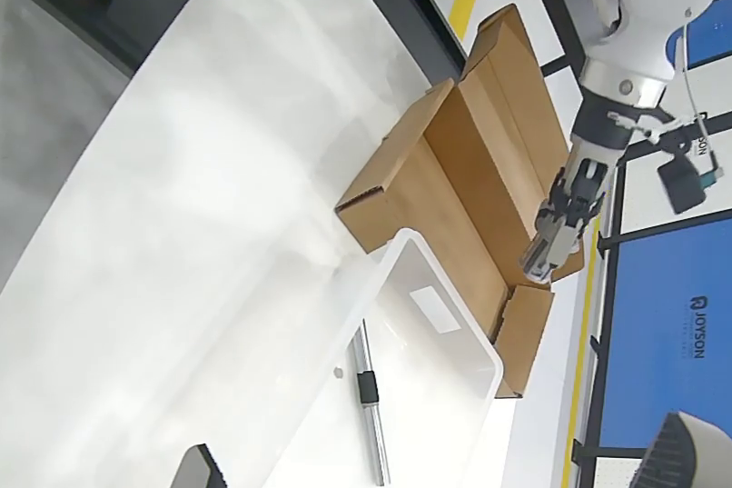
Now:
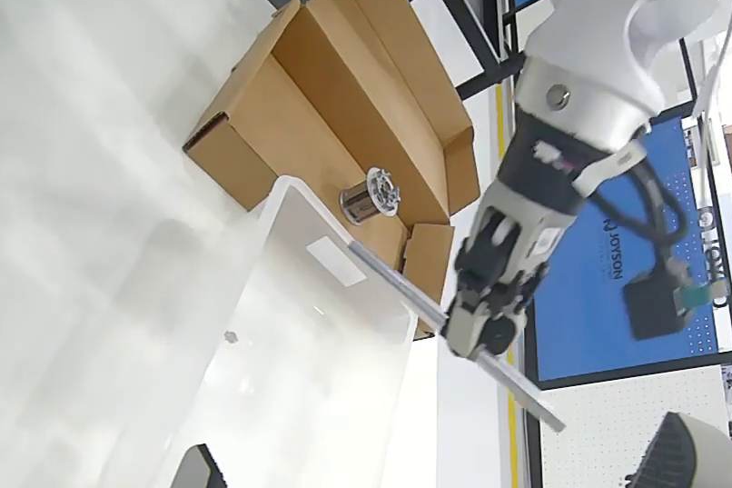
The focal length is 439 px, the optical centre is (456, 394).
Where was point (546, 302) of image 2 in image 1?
[616, 367]
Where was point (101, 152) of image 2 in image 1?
[261, 192]
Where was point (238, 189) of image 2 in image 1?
[367, 238]
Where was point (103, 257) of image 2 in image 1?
[246, 286]
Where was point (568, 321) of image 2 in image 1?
[637, 390]
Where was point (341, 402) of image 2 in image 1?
[417, 446]
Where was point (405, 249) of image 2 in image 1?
[504, 309]
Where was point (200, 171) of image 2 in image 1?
[338, 218]
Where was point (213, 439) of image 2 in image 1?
[303, 464]
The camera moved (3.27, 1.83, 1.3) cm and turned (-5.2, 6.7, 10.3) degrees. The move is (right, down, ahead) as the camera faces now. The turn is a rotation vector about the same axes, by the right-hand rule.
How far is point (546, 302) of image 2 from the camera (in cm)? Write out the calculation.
Same point in image 1: (616, 367)
Lens distortion: small
Corrected for the turn = (616, 367) rotated by (5.2, -6.7, -10.3) degrees = (551, 305)
Parallax in x = 551 − 546 = 5 px, too small to triangulate
Estimated depth ≈ 220.2 cm
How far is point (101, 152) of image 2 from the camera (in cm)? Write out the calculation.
Same point in image 1: (261, 192)
Lens distortion: too large to triangulate
Estimated depth ≈ 30.7 cm
